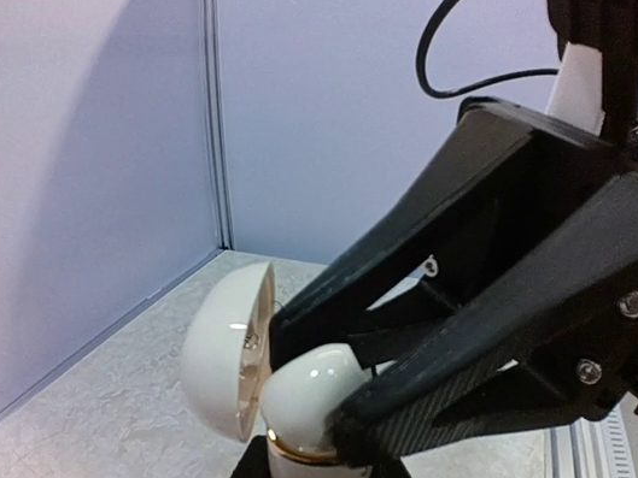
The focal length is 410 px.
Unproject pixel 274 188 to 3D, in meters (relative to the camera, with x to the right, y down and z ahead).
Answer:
(-0.105, -0.119, 0.958)

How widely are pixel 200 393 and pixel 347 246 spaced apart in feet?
2.842

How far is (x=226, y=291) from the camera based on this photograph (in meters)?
0.093

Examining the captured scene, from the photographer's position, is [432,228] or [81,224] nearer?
[432,228]

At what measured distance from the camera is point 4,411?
1.507 feet

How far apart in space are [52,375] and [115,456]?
0.231 metres

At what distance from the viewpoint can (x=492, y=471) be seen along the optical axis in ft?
1.298

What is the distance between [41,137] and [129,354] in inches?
14.80

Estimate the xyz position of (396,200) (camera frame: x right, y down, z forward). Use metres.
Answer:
(0.164, -0.082, 0.861)

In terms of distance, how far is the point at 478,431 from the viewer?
0.071 meters

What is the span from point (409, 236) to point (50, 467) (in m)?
0.550

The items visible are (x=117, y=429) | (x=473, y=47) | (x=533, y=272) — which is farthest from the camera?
(x=473, y=47)

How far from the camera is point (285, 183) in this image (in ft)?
3.092

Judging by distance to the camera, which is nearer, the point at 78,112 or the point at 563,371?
the point at 563,371

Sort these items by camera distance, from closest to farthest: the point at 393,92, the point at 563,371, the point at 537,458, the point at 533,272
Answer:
the point at 533,272
the point at 563,371
the point at 537,458
the point at 393,92

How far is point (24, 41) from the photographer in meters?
0.453

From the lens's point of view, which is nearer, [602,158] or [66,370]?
[602,158]

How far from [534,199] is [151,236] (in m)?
0.807

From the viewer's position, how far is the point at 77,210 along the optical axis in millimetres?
613

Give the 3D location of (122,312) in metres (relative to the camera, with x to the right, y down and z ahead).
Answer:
(-0.384, 0.143, 0.734)

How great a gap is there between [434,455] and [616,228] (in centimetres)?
45.7

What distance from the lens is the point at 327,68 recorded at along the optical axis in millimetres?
806

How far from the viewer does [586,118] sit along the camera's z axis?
3.63 inches
